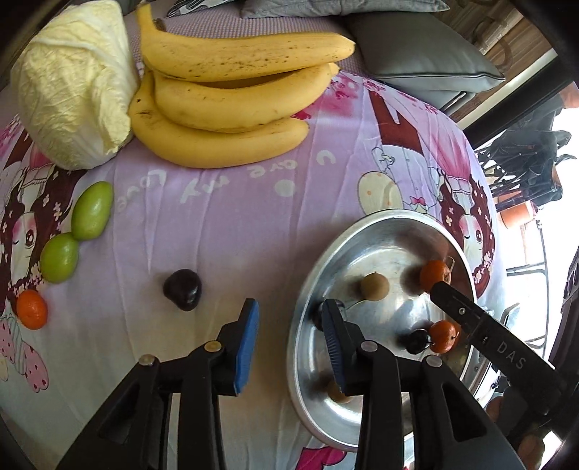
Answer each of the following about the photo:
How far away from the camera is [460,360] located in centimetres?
18.3

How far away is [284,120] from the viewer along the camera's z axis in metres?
0.187

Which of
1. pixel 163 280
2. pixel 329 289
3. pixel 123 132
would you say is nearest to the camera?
pixel 123 132

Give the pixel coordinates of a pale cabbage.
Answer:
[72, 83]

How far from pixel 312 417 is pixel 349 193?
0.199 m

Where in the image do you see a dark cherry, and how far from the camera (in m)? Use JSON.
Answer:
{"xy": [181, 289], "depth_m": 0.144}

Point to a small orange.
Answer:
(31, 310)

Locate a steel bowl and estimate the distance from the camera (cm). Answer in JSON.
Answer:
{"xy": [311, 289], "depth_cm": 15.0}

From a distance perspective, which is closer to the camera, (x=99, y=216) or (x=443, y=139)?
(x=99, y=216)

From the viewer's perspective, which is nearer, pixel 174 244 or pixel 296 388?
pixel 296 388

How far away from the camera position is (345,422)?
0.156 m

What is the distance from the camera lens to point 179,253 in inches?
6.43

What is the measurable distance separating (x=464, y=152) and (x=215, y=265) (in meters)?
0.456

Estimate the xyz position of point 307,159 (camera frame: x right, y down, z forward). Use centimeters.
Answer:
(1.8, -8.9, 20.9)

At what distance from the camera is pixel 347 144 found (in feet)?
0.738

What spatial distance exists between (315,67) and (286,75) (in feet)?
0.104

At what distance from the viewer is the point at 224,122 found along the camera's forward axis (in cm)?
14.4

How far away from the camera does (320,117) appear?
0.743 feet

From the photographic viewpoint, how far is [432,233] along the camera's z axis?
0.644 ft

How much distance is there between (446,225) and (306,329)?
22.0cm

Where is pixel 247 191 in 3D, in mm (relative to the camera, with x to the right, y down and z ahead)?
(-36, -50, 186)
